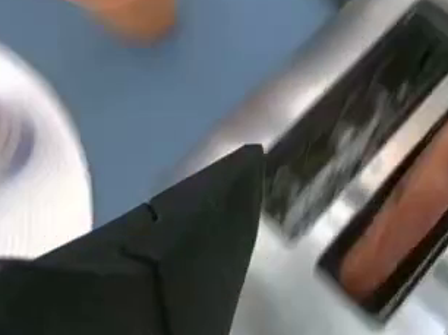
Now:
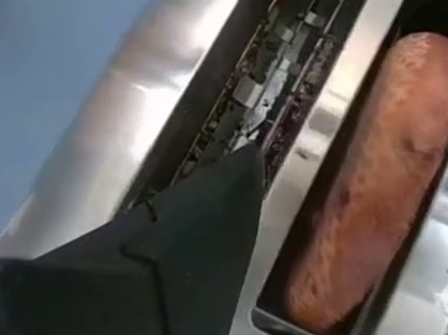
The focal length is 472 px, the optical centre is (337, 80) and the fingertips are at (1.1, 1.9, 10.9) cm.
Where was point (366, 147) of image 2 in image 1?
[422, 165]
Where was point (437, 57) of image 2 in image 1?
out of view
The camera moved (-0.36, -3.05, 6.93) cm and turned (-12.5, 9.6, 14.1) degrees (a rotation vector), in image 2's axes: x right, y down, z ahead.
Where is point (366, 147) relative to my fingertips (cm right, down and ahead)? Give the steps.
Same point in image 1: (422, 165)
Lens distortion: small
Without the rotation = (422, 165) rotated by (12.5, -9.6, -14.1) degrees = (347, 48)
Shift in y = 48 − 147 = -99 px
Pixels from centre = 48 − 80 = -32 px
Depth = (focal length × move down − pixels from centre × move ahead) / shift = (472 × (-3.05) − (-32) × 6.93) / (-99) = (-1439.6 − (-221.76)) / (-99) = -1217.84 / (-99) = 12.3 cm
Right of the camera = (x − centre x) × depth / focal length = (366 − 337) × 12.3 / 472 = 0.8 cm
Down from the camera = (y − centre y) × depth / focal length = (147 − 80) × 12.3 / 472 = 1.7 cm
Offset = (right, down, depth) − fingertips = (0.8, 1.7, 12.3) − (1.1, 1.9, 10.9) = (-0.3, -0.2, 1.4) cm
Is that point where the fingertips would close? maybe
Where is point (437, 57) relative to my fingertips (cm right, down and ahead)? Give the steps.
Same point in image 1: out of view, so can't triangulate
Depth ≈ 13.8 cm
Right of the camera = (x − centre x) × depth / focal length = (437 − 337) × 13.8 / 472 = 2.9 cm
Down from the camera = (y − centre y) × depth / focal length = (57 − 80) × 13.8 / 472 = -0.7 cm
Offset = (right, down, depth) − fingertips = (2.9, -0.7, 13.8) − (1.1, 1.9, 10.9) = (1.8, -2.6, 2.9) cm
Is that point where the fingertips would close? no
